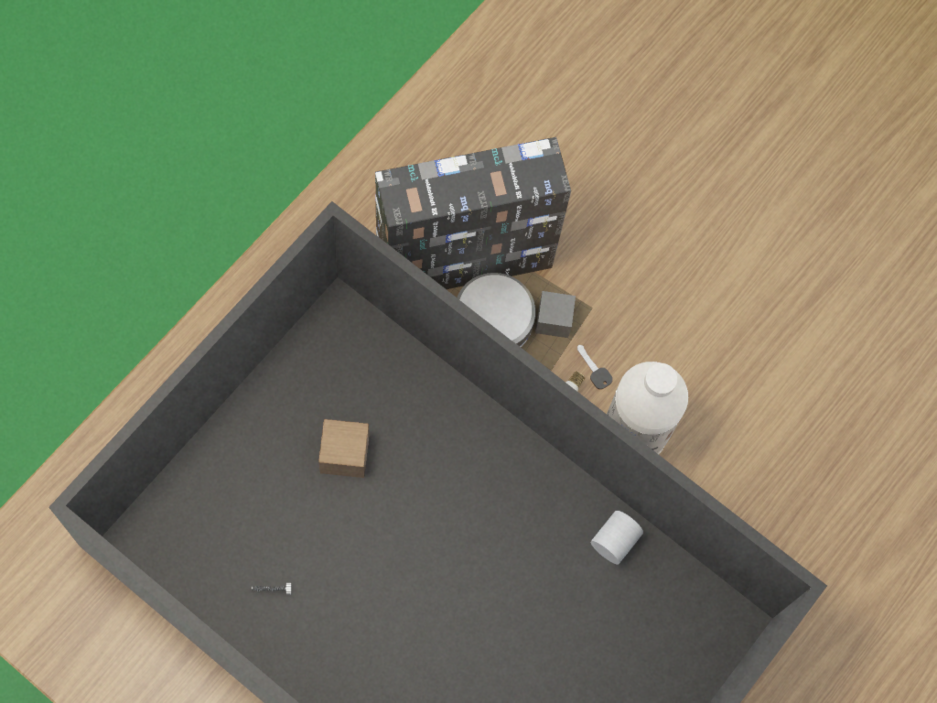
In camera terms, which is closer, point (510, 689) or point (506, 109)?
point (510, 689)

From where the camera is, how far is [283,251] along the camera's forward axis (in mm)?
1845

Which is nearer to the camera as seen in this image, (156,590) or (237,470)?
(156,590)

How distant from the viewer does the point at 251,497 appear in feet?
5.752

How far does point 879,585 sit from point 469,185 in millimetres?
590

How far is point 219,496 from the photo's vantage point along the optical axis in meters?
1.752

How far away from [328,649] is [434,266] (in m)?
0.402

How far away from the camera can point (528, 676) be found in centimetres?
170.8

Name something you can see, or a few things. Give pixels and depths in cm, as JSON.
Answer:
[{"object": "cylinder", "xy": [617, 537], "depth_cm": 172.1}, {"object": "block", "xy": [555, 314], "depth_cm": 179.6}]

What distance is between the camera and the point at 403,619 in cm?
172.1

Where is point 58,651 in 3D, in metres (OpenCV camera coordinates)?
(-0.407, 0.297, 1.698)

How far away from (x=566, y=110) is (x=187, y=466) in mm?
578

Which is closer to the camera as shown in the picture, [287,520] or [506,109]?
[287,520]

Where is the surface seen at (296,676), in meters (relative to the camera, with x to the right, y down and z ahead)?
(-0.171, 0.323, 1.697)

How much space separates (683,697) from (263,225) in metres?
1.249

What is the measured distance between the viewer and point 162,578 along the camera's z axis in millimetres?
1723

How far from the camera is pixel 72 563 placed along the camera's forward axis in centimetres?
172.6

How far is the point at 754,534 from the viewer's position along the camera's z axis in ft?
5.228
